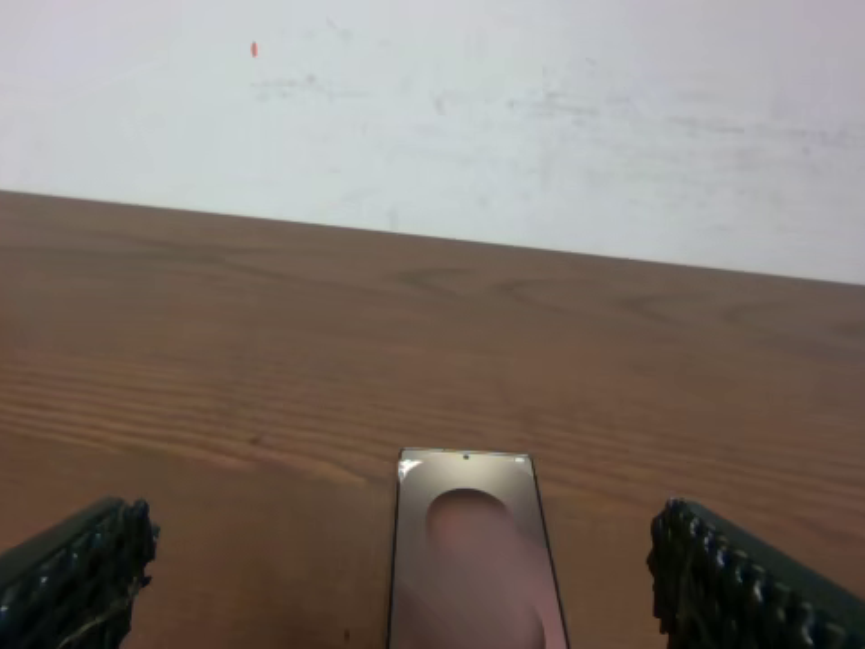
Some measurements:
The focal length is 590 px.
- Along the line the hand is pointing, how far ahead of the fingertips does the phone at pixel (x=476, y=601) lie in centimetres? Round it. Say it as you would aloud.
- eleven centimetres
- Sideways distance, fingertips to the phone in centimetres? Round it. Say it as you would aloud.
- three centimetres to the right
